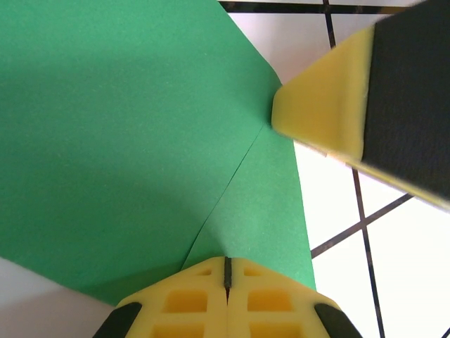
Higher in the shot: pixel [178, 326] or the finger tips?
the finger tips
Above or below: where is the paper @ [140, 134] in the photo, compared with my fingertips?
above
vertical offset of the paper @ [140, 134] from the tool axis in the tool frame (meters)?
0.045 m up
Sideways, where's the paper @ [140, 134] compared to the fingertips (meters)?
0.026 m to the left
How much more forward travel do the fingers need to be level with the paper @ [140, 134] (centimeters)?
1.0 cm
